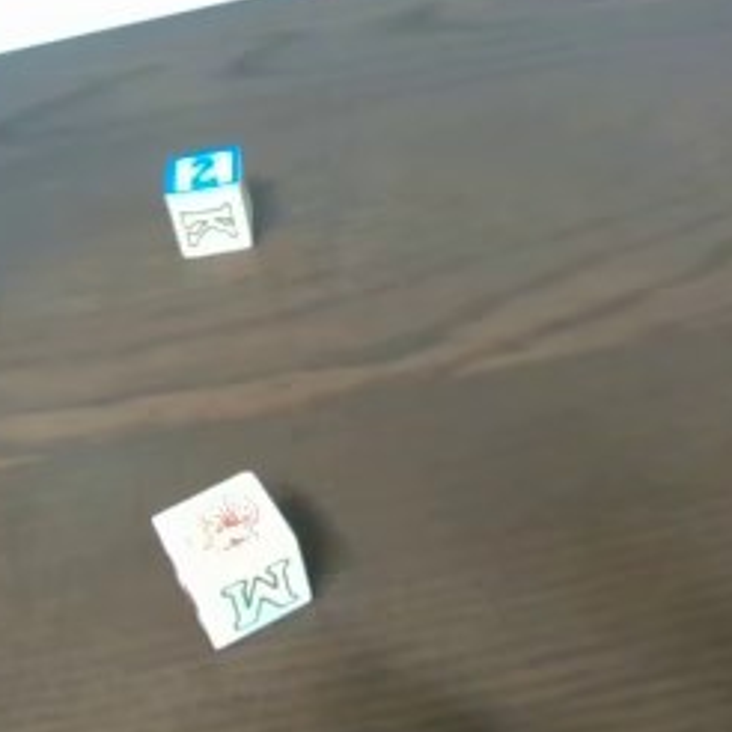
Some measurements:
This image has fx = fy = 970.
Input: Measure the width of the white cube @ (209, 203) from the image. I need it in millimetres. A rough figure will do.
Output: 31
